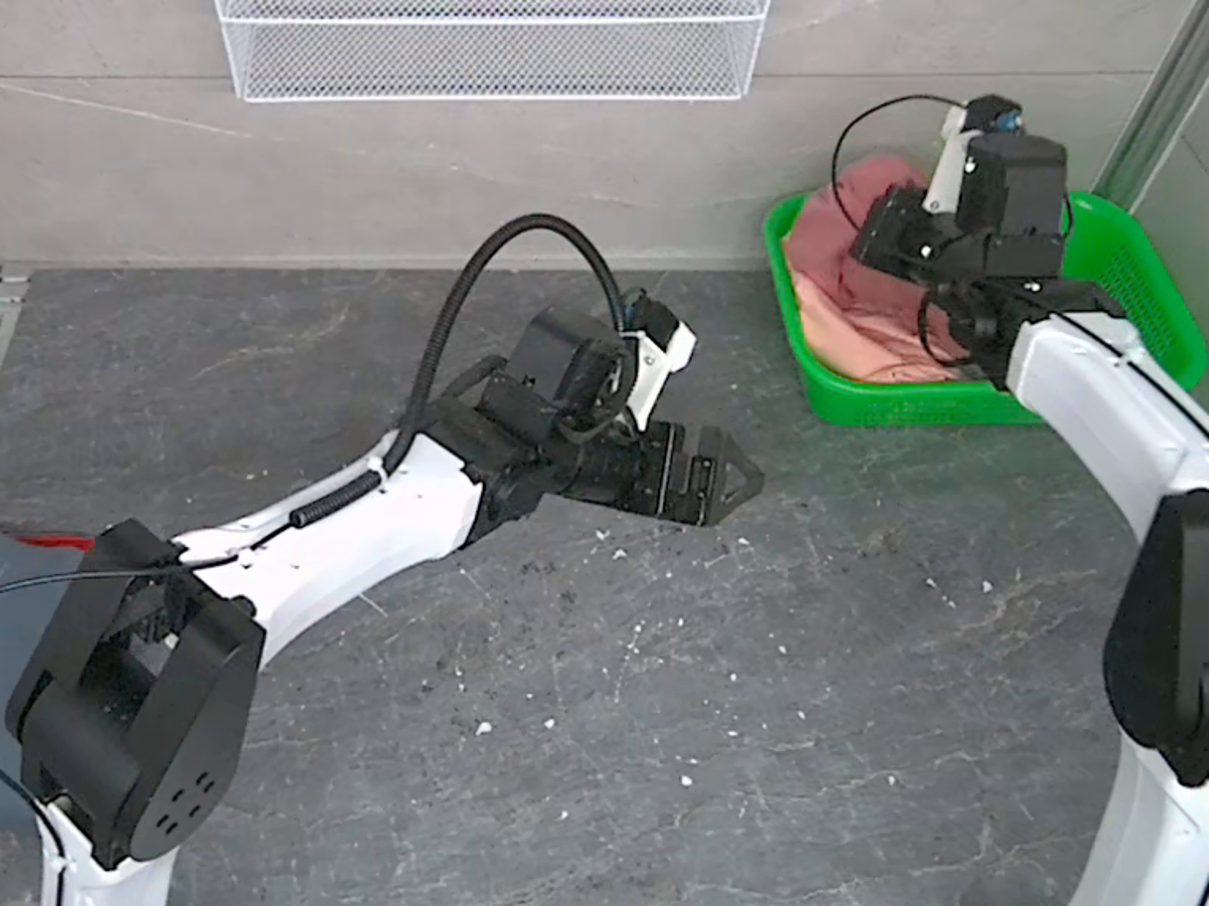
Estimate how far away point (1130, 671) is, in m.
0.565
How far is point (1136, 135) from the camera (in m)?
1.122
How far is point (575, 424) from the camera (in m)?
0.752
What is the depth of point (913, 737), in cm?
91.1
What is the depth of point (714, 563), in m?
1.013
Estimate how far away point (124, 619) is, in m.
0.552
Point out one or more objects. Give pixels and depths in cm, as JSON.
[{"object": "white wire mesh shelf", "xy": [412, 11], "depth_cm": 95.5}]
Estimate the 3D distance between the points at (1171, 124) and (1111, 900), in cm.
77.2
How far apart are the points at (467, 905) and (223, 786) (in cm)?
36.2
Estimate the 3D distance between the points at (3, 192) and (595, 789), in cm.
83.7
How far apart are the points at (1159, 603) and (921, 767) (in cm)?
41.1
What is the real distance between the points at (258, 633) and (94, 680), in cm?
8.9
